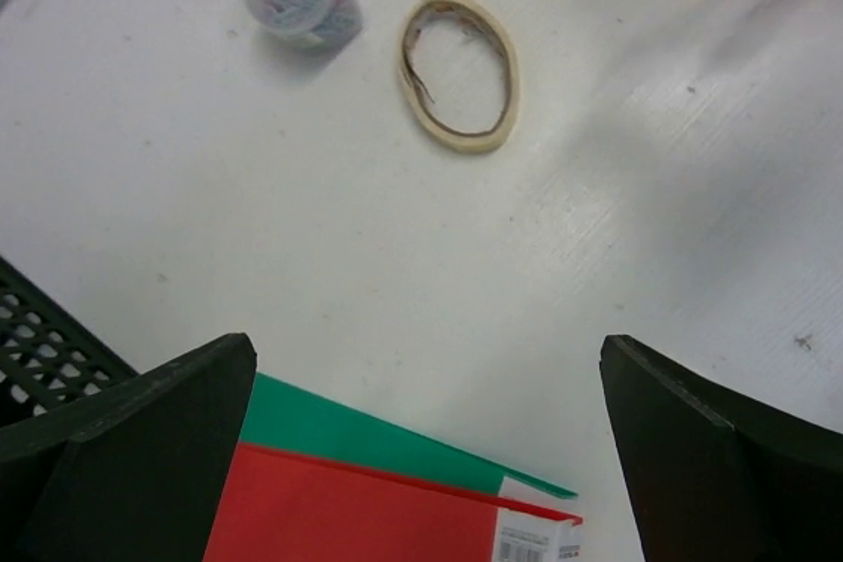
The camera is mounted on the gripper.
Splitting the image with a vertical line between the tape roll and the folder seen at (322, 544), is the tape roll in the right or left part? -> Right.
Reading the photo as a north-up map, which of the tape roll or the folder would you reach first when walking in from its southern edge? -> The folder.
Would pushing the folder toward the gripper mean moving it leftward in the camera's view? -> No.
